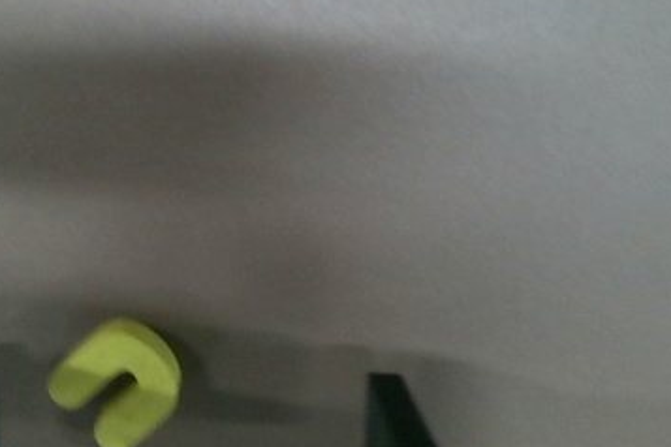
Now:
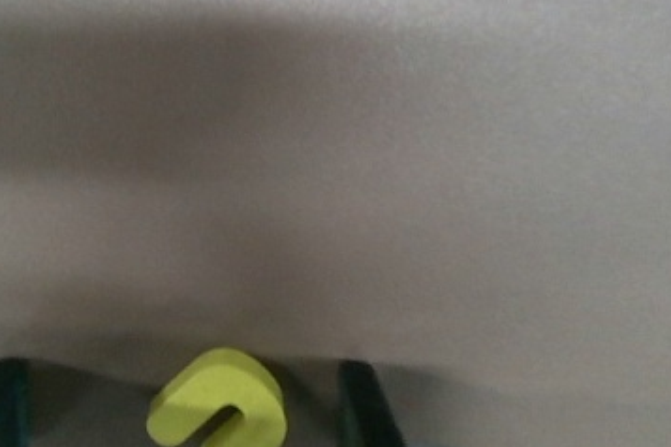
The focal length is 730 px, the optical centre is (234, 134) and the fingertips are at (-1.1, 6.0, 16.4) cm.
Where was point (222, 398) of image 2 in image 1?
[117, 364]
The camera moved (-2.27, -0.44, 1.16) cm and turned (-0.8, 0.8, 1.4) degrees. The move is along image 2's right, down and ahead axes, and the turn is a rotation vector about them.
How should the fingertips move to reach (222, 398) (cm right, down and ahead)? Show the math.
Same point in image 1: (117, 364)
Lens distortion: small
With the camera's turn undone = (117, 364) rotated by (0.8, -0.8, -1.4) degrees = (113, 356)
Disparity in x = 113 - 222 = -109 px
Pixels from centre = 113 - 234 = -121 px
Depth = (focal length × move right - pixels from centre × move ahead) / disparity = (730 × (-2.27) - (-121) × 1.16) / (-109) = (-1657.1 - (-140.36)) / (-109) = -1516.74 / (-109) = 13.9 cm
Right of the camera = (x - centre x) × depth / focal length = (222 - 234) × 13.9 / 730 = -0.2 cm
Down from the camera = (y - centre y) × depth / focal length = (398 - 134) × 13.9 / 730 = 5.0 cm
From the fingertips = (right, down, depth) - fingertips = (-0.2, 5.0, 13.9) - (-1.1, 6.0, 16.4) = (0.9, -1.0, -2.5) cm
Is that point where the fingertips would close? maybe
